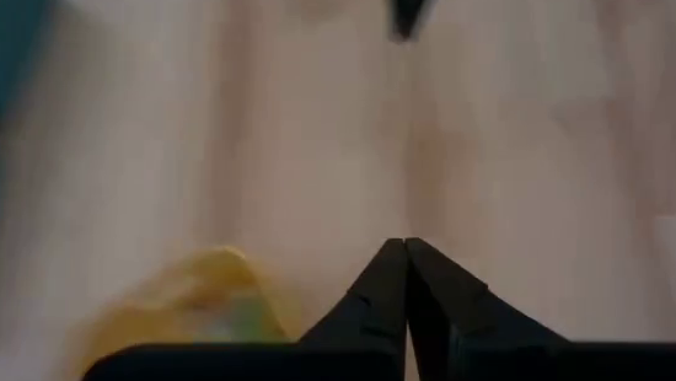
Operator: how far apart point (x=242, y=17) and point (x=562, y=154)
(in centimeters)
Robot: 25.1 centimeters.
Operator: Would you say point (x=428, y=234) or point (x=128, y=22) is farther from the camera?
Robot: Point (x=128, y=22).
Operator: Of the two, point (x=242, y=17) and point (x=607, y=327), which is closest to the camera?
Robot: Point (x=607, y=327).
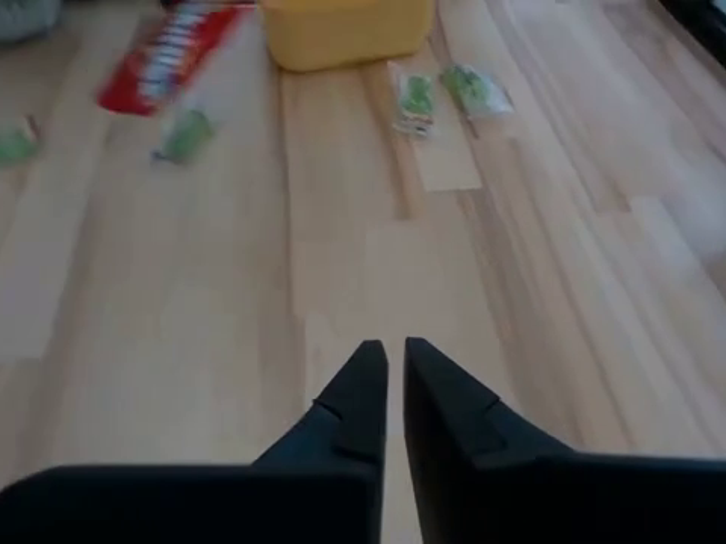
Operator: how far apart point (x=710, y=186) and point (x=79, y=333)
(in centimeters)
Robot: 42.6 centimeters.
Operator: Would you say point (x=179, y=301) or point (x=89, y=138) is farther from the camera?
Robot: Point (x=89, y=138).
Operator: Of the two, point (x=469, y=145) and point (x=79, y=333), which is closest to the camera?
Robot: Point (x=79, y=333).
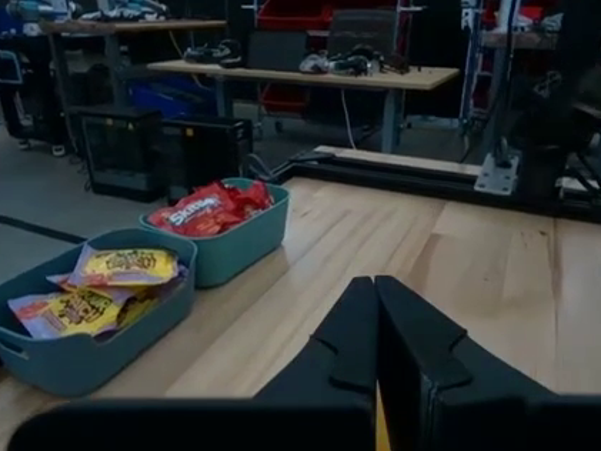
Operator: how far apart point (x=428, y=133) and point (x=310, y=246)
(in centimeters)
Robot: 339.6 centimeters.
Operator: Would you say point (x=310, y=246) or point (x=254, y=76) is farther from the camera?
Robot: Point (x=254, y=76).
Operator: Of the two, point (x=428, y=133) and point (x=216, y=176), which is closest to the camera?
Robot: Point (x=216, y=176).
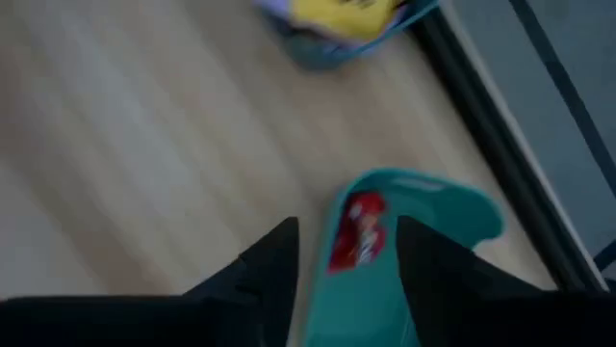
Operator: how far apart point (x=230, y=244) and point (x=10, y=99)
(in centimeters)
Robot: 16.1 centimeters.
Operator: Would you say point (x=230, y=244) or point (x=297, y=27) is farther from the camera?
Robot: Point (x=230, y=244).
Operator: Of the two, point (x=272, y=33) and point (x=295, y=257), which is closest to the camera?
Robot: Point (x=295, y=257).
